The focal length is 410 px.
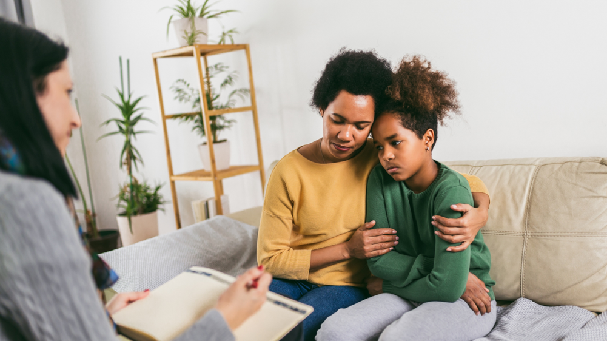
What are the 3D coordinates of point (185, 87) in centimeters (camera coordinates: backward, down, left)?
(-271, -55, 79)

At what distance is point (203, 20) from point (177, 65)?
575 mm

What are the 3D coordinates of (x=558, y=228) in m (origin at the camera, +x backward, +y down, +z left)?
(-1.14, 0.16, -0.72)

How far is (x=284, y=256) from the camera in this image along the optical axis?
1.17 metres

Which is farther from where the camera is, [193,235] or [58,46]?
[193,235]

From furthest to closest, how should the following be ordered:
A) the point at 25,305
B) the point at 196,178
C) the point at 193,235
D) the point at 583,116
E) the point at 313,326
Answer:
the point at 196,178
the point at 193,235
the point at 583,116
the point at 313,326
the point at 25,305

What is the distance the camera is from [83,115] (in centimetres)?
336

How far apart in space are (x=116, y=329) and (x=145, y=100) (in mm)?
2476

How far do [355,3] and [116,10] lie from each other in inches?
76.6

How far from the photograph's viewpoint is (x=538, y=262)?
1.16 m

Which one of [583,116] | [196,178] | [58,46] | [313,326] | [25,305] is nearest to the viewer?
[25,305]

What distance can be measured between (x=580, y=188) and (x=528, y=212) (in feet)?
0.48

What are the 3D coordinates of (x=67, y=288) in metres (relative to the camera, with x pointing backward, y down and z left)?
(-0.48, 0.14, 0.28)

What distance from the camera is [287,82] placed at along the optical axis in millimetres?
2227

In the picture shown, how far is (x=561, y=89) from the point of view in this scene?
141 centimetres

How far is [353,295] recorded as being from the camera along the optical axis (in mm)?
1199

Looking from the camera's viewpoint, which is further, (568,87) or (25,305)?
(568,87)

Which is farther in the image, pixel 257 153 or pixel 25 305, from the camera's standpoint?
pixel 257 153

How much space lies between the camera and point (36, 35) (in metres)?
0.55

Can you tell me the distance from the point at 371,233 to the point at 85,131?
3.07 meters

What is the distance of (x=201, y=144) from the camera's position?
7.81 feet

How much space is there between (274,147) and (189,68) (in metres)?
0.82

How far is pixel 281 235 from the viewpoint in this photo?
119cm
